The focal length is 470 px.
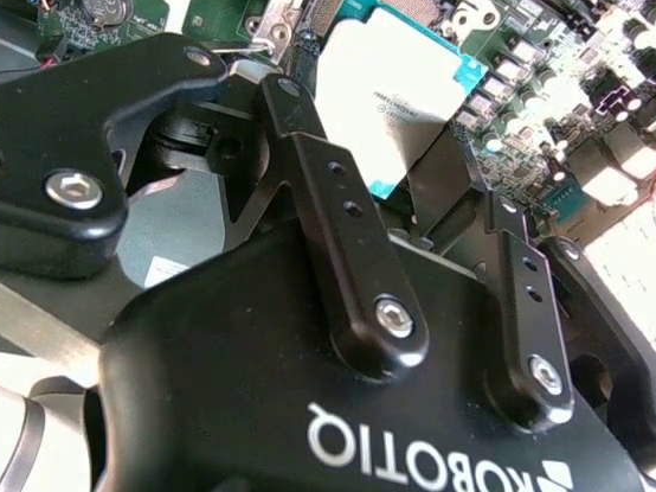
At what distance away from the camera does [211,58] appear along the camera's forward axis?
0.316 feet

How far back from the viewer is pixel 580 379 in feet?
0.325

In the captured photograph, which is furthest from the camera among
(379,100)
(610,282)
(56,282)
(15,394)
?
(15,394)

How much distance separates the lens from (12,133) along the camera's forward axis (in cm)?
6.1

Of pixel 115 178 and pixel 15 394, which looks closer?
pixel 115 178

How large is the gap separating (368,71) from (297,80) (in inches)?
0.83

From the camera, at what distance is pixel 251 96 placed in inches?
4.07

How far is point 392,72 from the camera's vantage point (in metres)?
0.124

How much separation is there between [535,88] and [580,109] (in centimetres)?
3.0

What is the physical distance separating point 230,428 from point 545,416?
0.043 meters

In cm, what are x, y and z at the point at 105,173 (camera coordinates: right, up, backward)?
(-3.0, 1.0, -6.4)

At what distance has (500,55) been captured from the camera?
0.229m

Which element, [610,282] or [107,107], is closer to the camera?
[107,107]

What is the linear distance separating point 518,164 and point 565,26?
77 mm

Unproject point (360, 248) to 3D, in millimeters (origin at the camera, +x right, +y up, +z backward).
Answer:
(5, 0, -69)

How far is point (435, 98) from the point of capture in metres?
0.130

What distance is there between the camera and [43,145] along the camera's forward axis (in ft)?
0.204

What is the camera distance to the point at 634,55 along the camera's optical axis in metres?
0.225

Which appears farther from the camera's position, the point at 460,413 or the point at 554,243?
the point at 554,243

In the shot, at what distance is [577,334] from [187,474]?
3.49 inches

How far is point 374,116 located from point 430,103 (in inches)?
0.61

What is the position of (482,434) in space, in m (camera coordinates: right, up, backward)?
(0.021, -0.025, -0.063)

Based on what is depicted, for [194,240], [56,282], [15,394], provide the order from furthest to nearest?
[15,394] > [194,240] > [56,282]
